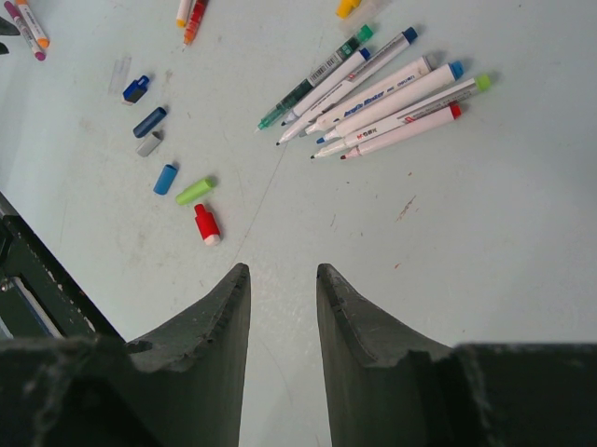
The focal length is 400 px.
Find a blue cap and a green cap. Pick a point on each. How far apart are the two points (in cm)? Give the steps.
Blue cap: pixel (169, 171), depth ≈ 39.5 cm
Green cap: pixel (482, 81), depth ≈ 25.3 cm
Gap across the image ≈ 24.2 cm
Depth gap = 39.5 - 25.3 = 14.2 cm
Distance = √(gap across the image² + depth gap²) = √(24.2² + 14.2²) = 28.1 cm
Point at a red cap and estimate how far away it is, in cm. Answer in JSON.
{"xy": [205, 219], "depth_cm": 36.5}
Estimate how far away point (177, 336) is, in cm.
8.3
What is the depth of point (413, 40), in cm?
28.4
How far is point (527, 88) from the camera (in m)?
0.247
